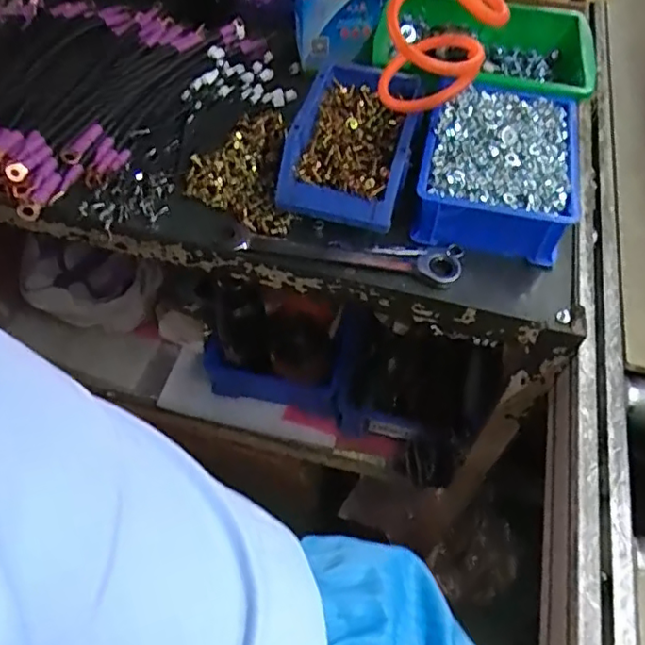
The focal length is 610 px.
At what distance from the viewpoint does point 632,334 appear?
0.55m

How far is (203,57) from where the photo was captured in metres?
0.72

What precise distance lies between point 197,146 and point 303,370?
14.55 inches

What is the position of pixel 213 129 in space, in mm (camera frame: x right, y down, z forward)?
(-121, -215, 672)

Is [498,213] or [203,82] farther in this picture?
[203,82]

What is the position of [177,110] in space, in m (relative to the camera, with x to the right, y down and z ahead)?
(-0.164, -0.239, 0.683)

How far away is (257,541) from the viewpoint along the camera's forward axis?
0.735 ft

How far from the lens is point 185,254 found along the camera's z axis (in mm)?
580

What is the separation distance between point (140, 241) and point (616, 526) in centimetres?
47.8

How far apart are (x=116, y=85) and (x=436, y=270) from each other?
425 millimetres

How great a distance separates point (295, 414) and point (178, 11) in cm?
56.8

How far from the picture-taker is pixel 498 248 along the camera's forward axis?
58.1cm

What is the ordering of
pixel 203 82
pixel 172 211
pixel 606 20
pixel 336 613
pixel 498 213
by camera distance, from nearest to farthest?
pixel 336 613, pixel 498 213, pixel 172 211, pixel 203 82, pixel 606 20

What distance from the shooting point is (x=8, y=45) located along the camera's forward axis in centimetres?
67.0

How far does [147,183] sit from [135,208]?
31mm

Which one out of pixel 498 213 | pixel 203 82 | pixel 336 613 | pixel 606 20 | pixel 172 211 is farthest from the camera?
pixel 606 20

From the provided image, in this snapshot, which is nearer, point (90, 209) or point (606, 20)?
point (90, 209)

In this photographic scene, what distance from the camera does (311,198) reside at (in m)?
0.58

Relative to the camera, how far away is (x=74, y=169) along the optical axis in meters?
0.62

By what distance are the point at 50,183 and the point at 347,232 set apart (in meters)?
0.30

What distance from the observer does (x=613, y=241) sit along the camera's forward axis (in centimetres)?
62.6

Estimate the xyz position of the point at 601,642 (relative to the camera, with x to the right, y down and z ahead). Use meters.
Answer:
(0.185, 0.213, 0.403)

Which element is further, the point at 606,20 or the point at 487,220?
the point at 606,20
